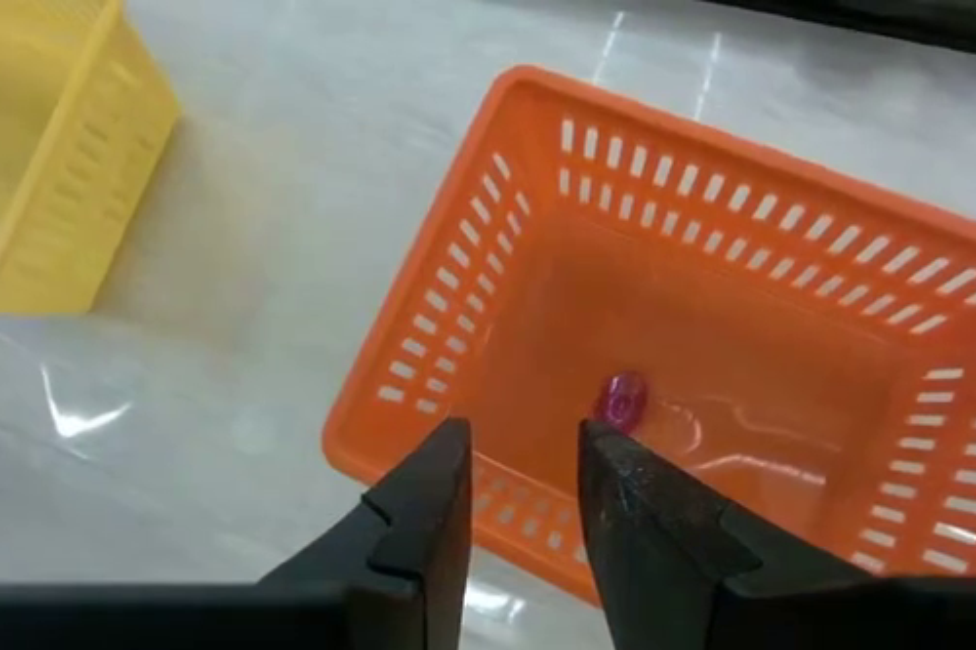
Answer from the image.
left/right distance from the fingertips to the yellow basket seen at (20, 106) left by 19.3 centimeters
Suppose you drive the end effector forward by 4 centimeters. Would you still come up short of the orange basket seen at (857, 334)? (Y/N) Y
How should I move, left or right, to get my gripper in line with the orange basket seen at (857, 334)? right
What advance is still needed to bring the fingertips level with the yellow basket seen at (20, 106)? 17.3 centimeters
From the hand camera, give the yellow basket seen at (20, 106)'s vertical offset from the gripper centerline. up by 5.9 centimeters
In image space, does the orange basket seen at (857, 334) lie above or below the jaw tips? above
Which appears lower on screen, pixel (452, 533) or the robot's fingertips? pixel (452, 533)
